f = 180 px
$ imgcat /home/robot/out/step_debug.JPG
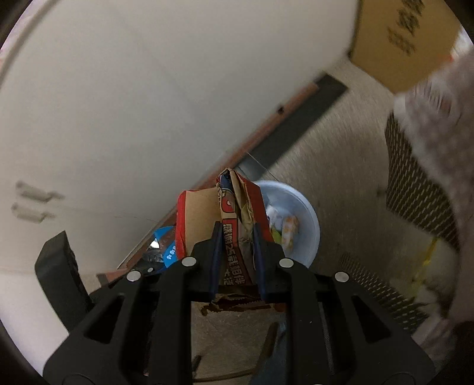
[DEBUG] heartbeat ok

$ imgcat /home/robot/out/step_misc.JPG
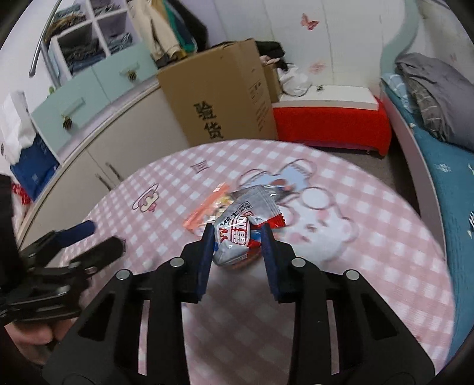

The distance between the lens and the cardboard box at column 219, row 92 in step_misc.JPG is 73.6 cm.
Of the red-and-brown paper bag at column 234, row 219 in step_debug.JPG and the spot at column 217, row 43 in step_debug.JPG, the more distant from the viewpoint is the spot at column 217, row 43 in step_debug.JPG.
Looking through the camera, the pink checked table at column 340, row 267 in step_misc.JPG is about 11.5 cm away.
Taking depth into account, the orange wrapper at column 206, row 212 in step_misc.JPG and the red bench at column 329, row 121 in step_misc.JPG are 105.1 cm apart.
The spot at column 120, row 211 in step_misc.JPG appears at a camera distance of 24.5 cm.
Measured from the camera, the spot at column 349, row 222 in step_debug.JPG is 57.5 cm away.
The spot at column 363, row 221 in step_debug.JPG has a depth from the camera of 55.9 cm.
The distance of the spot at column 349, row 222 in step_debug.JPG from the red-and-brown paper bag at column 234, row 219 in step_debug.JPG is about 62.4 cm.
